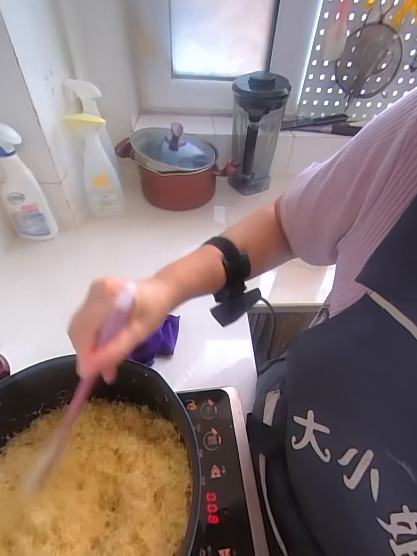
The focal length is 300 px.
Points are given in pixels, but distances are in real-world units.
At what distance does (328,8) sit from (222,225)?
0.656 meters

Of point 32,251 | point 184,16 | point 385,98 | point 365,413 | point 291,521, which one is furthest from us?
point 385,98

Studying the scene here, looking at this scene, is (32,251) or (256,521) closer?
(256,521)

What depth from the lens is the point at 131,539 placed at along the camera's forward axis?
0.305m

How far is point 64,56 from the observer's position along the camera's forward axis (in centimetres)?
97.1

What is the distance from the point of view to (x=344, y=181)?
10.41 inches

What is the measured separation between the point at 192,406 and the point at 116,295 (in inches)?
9.40

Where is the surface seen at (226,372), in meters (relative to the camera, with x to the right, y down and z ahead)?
(0.123, 0.637, 2.063)

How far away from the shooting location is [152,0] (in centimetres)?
69.5

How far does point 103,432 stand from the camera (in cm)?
36.6

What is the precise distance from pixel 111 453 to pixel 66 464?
47 mm

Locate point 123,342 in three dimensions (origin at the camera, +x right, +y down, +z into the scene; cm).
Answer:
(-7.6, 5.8, 27.5)

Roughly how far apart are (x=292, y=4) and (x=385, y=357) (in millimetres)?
1029

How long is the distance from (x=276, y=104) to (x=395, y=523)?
32.13 inches

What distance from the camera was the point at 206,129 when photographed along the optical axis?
42.36 inches

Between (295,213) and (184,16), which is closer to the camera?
(295,213)

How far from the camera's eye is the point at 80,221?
80.4 cm

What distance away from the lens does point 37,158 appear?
2.380ft

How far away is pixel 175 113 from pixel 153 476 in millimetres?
1050

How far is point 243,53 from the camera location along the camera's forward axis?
992 millimetres

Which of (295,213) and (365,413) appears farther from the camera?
(295,213)

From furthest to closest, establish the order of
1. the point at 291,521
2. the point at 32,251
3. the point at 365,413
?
the point at 32,251 → the point at 291,521 → the point at 365,413

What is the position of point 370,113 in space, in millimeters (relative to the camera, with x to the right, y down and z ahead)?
(561, -568, 1010)
